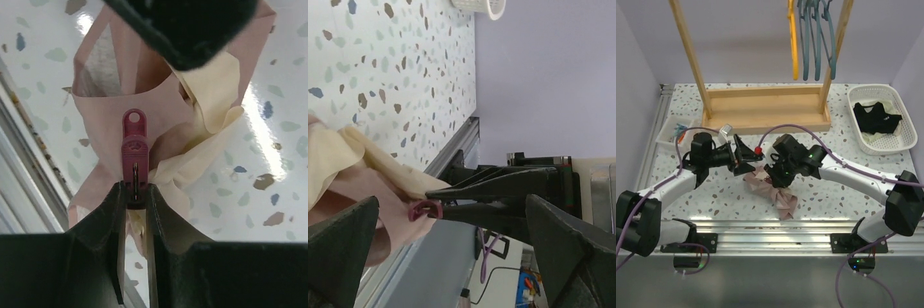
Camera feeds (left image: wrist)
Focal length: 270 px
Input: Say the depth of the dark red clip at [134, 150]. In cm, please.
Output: 13.4 cm
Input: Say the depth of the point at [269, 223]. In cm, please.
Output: 26.1 cm
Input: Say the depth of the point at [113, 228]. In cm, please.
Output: 8.5 cm
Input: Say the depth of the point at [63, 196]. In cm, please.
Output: 28.2 cm
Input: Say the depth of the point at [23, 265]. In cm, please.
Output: 3.1 cm
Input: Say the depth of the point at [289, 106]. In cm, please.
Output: 23.0 cm
